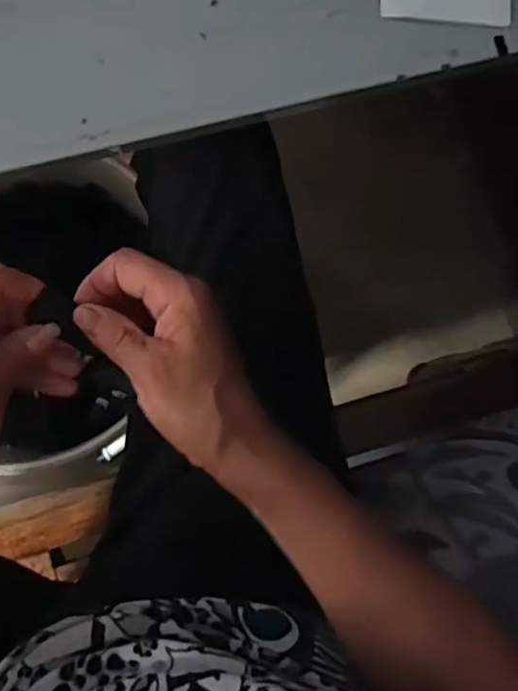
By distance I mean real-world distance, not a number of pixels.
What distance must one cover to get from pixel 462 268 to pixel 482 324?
0.083m

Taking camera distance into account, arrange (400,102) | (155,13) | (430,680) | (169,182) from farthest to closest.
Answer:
(400,102) > (169,182) > (155,13) > (430,680)

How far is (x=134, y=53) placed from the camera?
1.258ft

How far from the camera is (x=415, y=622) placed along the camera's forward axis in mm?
343

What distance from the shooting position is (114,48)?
1.251 ft

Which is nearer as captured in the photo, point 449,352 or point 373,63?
point 373,63

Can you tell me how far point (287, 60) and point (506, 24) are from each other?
0.140 m

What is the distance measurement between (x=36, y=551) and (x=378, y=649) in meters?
0.345

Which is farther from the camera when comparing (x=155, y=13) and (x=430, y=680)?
(x=155, y=13)

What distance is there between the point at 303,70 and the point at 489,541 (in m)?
0.345

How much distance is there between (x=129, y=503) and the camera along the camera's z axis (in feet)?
1.477

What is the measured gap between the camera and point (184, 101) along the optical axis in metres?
0.386

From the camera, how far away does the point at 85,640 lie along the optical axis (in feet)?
1.228

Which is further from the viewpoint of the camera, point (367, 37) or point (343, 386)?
point (343, 386)

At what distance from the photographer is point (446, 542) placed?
50.3 cm

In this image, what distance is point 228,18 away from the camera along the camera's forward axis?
39.7 centimetres

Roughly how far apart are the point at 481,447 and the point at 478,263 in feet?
1.484

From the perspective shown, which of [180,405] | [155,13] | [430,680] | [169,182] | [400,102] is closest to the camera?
[180,405]

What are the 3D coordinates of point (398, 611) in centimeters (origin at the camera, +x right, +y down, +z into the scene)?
(6.4, 12.6, 34.2)

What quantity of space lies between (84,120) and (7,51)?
0.213 feet

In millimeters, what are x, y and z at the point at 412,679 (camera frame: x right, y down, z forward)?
(71, 160, 349)

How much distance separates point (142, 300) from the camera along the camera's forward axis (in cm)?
32.0

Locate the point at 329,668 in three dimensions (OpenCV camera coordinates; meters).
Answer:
(0.035, 0.176, 0.387)
